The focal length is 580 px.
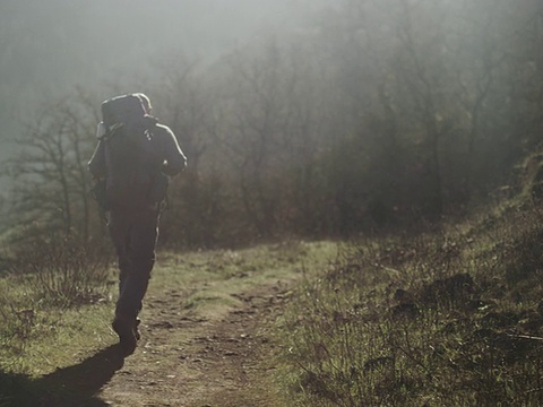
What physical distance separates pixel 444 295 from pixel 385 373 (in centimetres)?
211

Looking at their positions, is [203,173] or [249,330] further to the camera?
[203,173]

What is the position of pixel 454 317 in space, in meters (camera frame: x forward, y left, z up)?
(5.90, -1.80, -1.12)

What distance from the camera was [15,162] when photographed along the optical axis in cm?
3125

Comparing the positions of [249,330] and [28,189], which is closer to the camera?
[249,330]

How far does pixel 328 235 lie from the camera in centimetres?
2844

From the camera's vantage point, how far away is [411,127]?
1391 inches

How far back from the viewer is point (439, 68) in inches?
1341

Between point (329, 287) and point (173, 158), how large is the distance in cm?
395

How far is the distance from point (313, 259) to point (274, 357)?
9354mm

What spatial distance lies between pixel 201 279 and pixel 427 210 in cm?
2182

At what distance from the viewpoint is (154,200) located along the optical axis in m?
5.93

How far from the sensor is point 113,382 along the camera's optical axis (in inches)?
200

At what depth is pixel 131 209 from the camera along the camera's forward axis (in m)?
5.86

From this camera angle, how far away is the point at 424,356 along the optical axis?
496cm

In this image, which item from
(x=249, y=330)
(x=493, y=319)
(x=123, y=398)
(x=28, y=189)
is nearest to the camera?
(x=123, y=398)

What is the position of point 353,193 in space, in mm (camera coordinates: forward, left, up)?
(35625, -4923, 581)

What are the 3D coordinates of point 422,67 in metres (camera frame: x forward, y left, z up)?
(33.53, -8.48, 7.68)

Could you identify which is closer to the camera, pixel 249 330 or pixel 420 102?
pixel 249 330

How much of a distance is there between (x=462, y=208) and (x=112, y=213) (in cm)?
1184

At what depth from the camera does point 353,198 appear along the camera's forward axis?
3556cm

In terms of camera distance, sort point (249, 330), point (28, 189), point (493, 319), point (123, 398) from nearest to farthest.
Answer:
1. point (123, 398)
2. point (493, 319)
3. point (249, 330)
4. point (28, 189)

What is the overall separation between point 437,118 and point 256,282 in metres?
25.3
